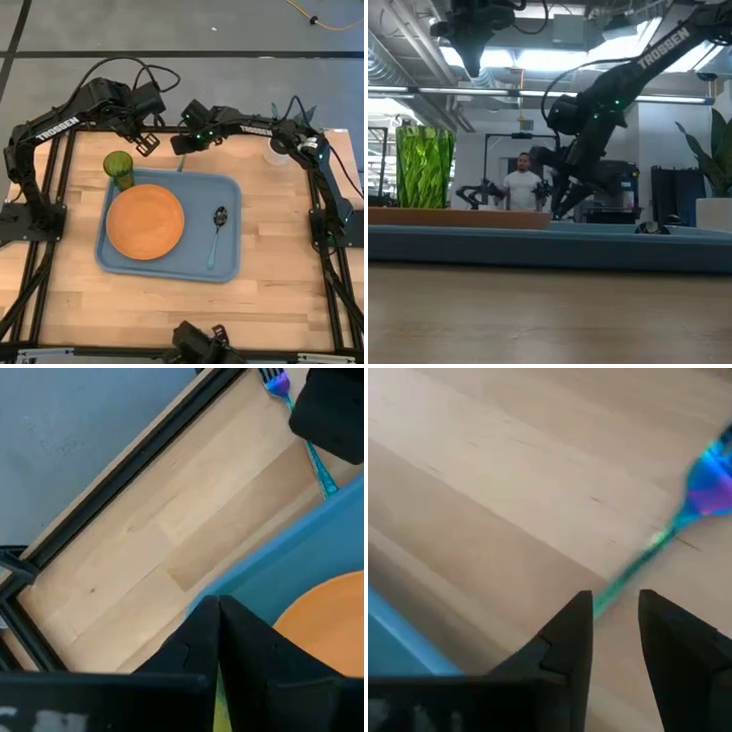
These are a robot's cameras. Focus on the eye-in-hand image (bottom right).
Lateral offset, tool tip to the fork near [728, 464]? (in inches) Right: 1.8 inches
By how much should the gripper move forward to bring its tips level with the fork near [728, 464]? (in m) 0.042 meters
